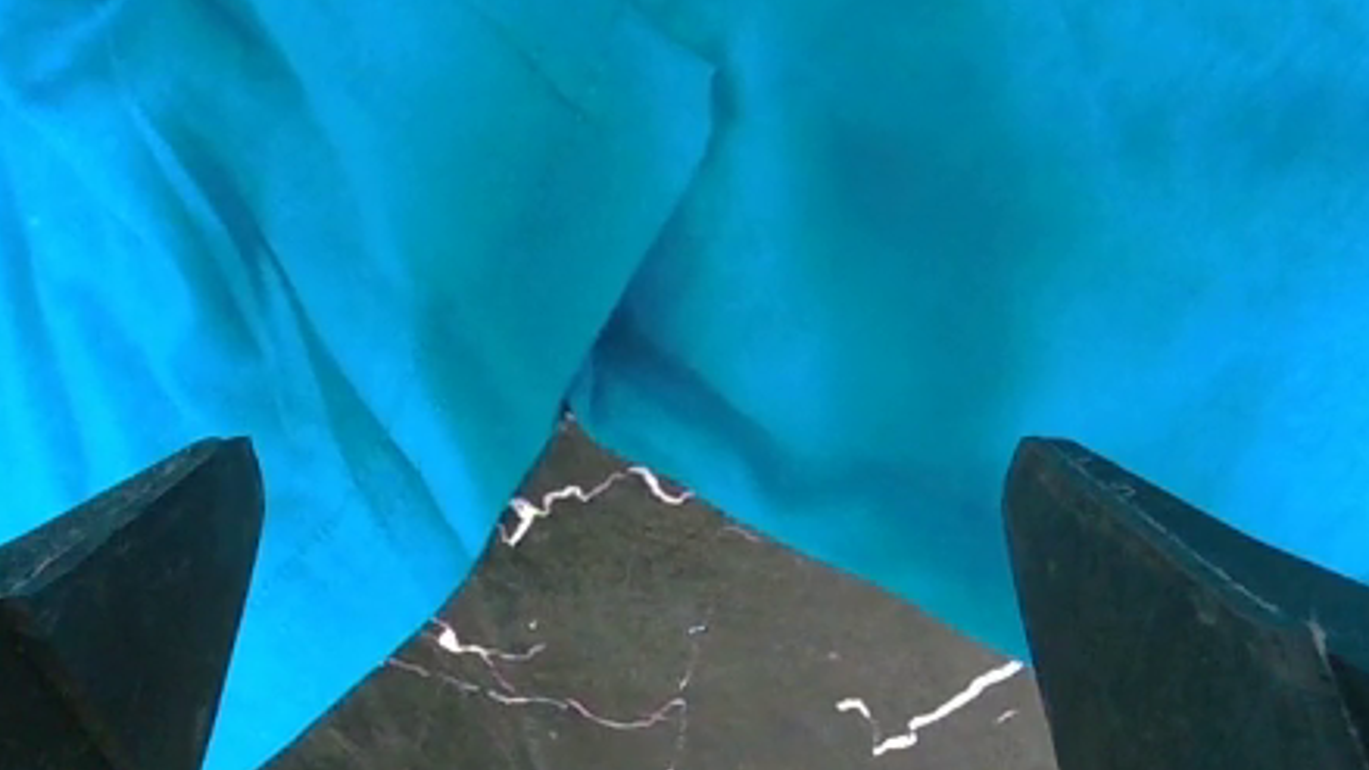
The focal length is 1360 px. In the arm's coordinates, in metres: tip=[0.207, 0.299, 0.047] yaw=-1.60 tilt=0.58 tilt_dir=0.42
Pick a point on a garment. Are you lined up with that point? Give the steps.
Garment: pixel (871, 1)
Spot straight below the gripper: (635, 363)
Offset right in the picture: about 0.027 m
Offset up in the picture: about 0.047 m
Picture right, in the arm's axes = (cos(yaw), sin(yaw)) = (cos(-1.60), sin(-1.60)) = (-0.029, -1.000)
Picture up, in the arm's axes = (-sin(yaw), cos(yaw)) = (1.000, -0.029)
Move = offset right * picture right + offset up * picture up = 0.027 * (-0.029, -1.000) + 0.047 * (1.000, -0.029) = (0.046, -0.028) m
New position = tip + move = (0.207, 0.299) + (0.046, -0.028) = (0.253, 0.271) m
Distance to move = sqrt(0.046^2 + (-0.028)^2) = 0.054 m
Lined up (within 0.02 m)? 0.054 >= 0.02, so no
